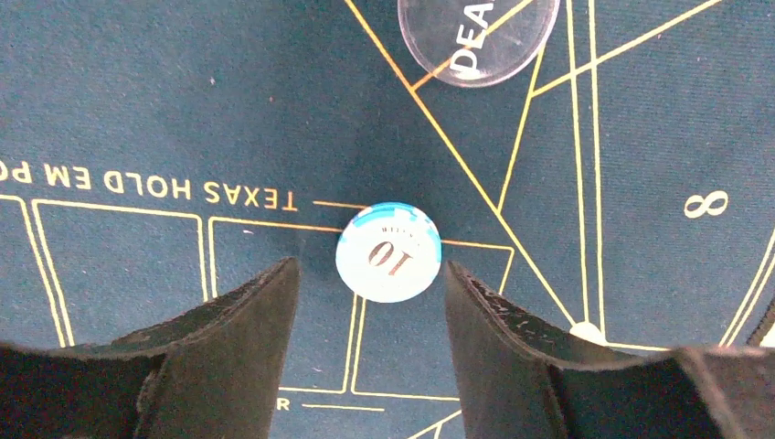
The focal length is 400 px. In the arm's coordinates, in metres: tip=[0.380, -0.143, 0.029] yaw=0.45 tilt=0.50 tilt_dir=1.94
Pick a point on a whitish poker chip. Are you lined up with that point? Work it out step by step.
Whitish poker chip: at (388, 247)
Where the gripper would land: (370, 263)
Gap right in the image ≈ 0.007 m
Gap up in the image ≈ 0.008 m
Image right, in the arm's axes = (cos(yaw), sin(yaw)) = (cos(0.45), sin(0.45)) = (0.900, 0.435)
Image up, in the arm's axes = (-sin(yaw), cos(yaw)) = (-0.435, 0.900)
Move = gap right · image right + gap up · image up = 0.007 · (0.900, 0.435) + 0.008 · (-0.435, 0.900) = (0.003, 0.010) m
New position = tip + move = (0.380, -0.143) + (0.003, 0.010) = (0.383, -0.133) m
Distance to move = √(0.003² + 0.010²) = 0.010 m
Lined up (within 0.02 m)? 0.010 < 0.02, so yes
